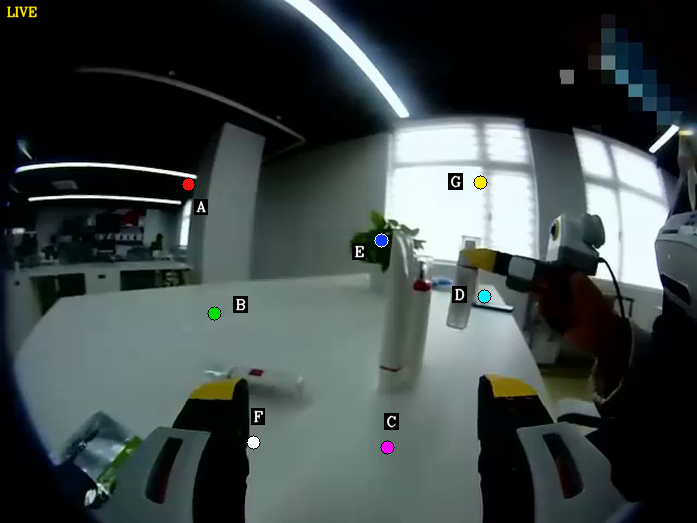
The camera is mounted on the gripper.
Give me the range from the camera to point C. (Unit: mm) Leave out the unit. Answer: 158
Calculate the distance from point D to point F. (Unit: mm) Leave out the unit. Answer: 1171
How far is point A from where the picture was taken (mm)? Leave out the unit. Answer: 4112
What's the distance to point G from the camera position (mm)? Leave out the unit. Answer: 2117
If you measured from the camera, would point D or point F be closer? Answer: point F
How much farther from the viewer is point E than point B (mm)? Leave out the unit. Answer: 562
